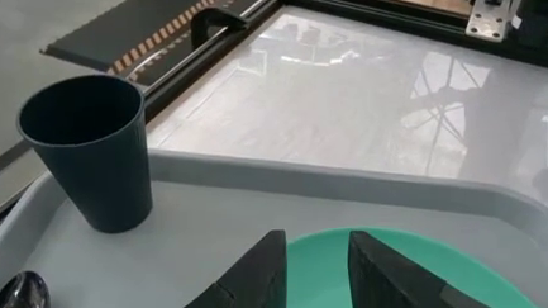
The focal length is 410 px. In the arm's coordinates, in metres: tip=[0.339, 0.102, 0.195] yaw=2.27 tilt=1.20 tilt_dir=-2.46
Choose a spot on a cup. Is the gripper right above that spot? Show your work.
Cup: pixel (91, 152)
Where the gripper would land: below the picture
Gap right in the picture ≈ -0.133 m
Gap up in the picture ≈ 0.146 m
Picture right, in the arm's axes = (cos(yaw), sin(yaw)) = (cos(2.27), sin(2.27)) = (-0.644, 0.765)
Picture up, in the arm's axes = (-sin(yaw), cos(yaw)) = (-0.765, -0.644)
Move = gap right · picture right + gap up · picture up = -0.133 · (-0.644, 0.765) + 0.146 · (-0.765, -0.644) = (-0.026, -0.196) m
New position = tip + move = (0.339, 0.102) + (-0.026, -0.196) = (0.313, -0.094) m
Distance to move = √((-0.026)² + (-0.196)²) = 0.198 m
Lined up (within 0.02 m)? 0.198 ≥ 0.02, so no
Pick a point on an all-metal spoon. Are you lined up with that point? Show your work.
All-metal spoon: pixel (19, 306)
Where the gripper would land: below the picture
Gap right in the picture ≈ -0.188 m
Gap up in the picture ≈ 0.087 m
Picture right, in the arm's axes = (cos(yaw), sin(yaw)) = (cos(2.27), sin(2.27)) = (-0.644, 0.765)
Picture up, in the arm's axes = (-sin(yaw), cos(yaw)) = (-0.765, -0.644)
Move = gap right · picture right + gap up · picture up = -0.188 · (-0.644, 0.765) + 0.087 · (-0.765, -0.644) = (0.055, -0.200) m
New position = tip + move = (0.339, 0.102) + (0.055, -0.200) = (0.394, -0.098) m
Distance to move = √(0.055² + (-0.200)²) = 0.207 m
Lined up (within 0.02 m)? 0.207 ≥ 0.02, so no
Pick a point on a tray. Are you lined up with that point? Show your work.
Tray: pixel (252, 192)
Where the gripper would land: below the picture
Gap right in the picture ≈ -0.029 m
Gap up in the picture ≈ 0.213 m
Picture right, in the arm's axes = (cos(yaw), sin(yaw)) = (cos(2.27), sin(2.27)) = (-0.644, 0.765)
Picture up, in the arm's axes = (-sin(yaw), cos(yaw)) = (-0.765, -0.644)
Move = gap right · picture right + gap up · picture up = -0.029 · (-0.644, 0.765) + 0.213 · (-0.765, -0.644) = (-0.144, -0.159) m
New position = tip + move = (0.339, 0.102) + (-0.144, -0.159) = (0.195, -0.057) m
Distance to move = √((-0.144)² + (-0.159)²) = 0.215 m
Lined up (within 0.02 m)? 0.215 ≥ 0.02, so no
